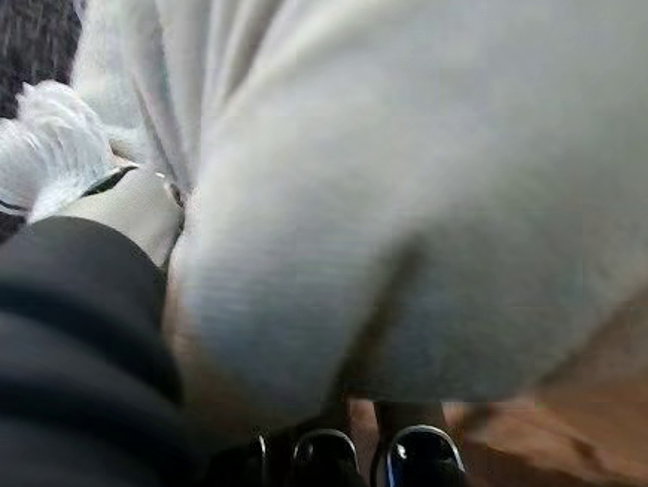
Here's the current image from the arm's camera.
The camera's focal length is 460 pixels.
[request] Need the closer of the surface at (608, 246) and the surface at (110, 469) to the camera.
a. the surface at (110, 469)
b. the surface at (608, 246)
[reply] a
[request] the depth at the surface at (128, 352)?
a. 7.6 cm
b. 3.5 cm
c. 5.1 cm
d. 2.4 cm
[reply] c
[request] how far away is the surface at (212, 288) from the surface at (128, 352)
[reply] 1.6 cm
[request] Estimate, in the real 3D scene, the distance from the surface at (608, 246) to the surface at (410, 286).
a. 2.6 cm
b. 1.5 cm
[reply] a
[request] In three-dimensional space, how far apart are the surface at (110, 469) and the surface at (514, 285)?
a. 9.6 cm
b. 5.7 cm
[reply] b
